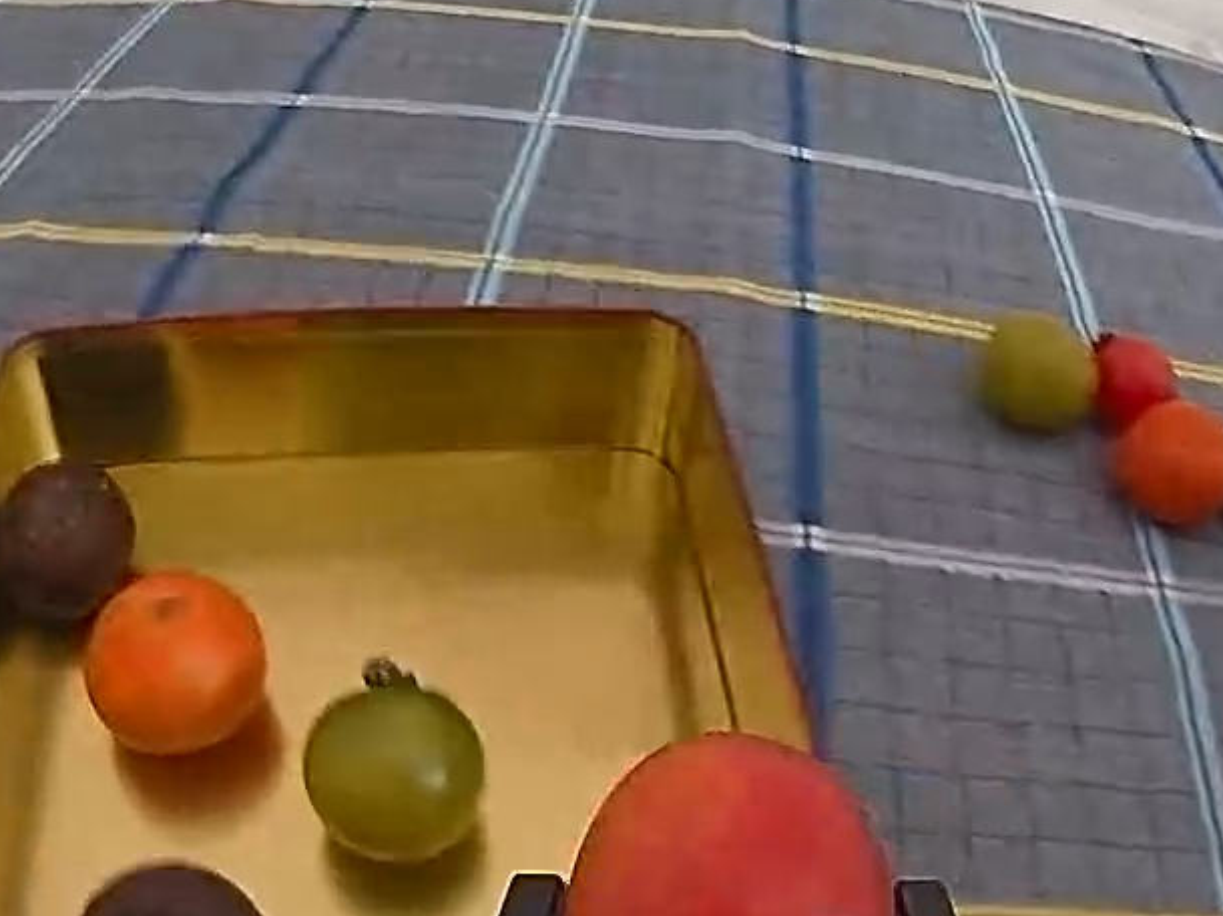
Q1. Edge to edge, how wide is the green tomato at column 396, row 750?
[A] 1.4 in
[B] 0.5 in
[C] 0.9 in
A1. [A] 1.4 in

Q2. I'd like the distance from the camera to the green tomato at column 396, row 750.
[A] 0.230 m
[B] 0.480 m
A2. [A] 0.230 m

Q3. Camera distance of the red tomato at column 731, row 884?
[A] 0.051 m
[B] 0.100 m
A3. [B] 0.100 m

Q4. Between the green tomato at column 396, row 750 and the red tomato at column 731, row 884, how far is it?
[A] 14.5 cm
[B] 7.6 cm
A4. [A] 14.5 cm

